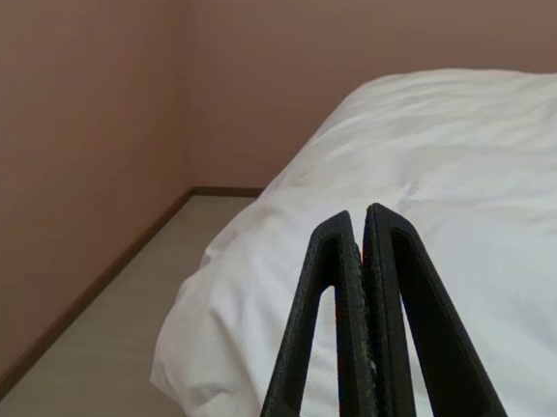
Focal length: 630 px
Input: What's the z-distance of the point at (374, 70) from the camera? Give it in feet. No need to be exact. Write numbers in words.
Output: Eight feet.
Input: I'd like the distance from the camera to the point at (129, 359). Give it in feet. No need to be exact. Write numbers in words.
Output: Five feet.
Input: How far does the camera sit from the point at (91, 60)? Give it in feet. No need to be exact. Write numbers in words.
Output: Six feet.
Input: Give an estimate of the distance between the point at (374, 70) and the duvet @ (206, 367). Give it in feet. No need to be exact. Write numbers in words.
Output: Seven feet.
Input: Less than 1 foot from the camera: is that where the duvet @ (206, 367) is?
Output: No.
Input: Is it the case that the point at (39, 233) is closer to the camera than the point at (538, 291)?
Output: No.
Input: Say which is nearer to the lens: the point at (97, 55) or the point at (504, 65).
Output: The point at (97, 55).
